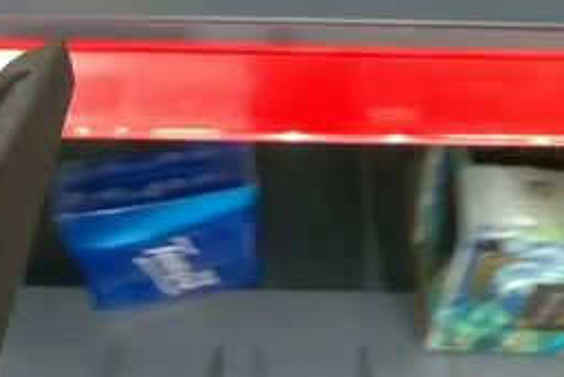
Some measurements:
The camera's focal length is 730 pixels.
[request] camera fixed. does the blue tissue box @ (155,210) move left or right to get centred horizontally?
[reply] right
[request] Would a 6 centimetres gap between the fingers be too small for the blue tissue box @ (155,210)?
[reply] yes
